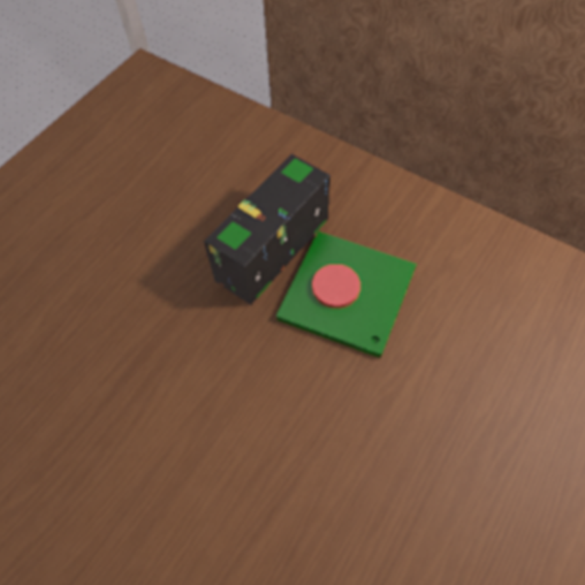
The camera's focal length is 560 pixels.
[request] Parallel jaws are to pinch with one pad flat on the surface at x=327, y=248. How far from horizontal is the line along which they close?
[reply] Roughly 90°.
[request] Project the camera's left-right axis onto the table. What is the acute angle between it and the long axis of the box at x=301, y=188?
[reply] Roughly 53°.
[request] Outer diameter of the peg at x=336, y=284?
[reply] Roughly 0.051 m.
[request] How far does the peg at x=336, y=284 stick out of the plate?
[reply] Roughly 0.008 m.
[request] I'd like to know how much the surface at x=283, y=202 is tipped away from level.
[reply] Roughly 0°.
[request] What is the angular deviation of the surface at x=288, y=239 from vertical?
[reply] Roughly 0°.
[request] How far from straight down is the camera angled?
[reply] Roughly 31°.
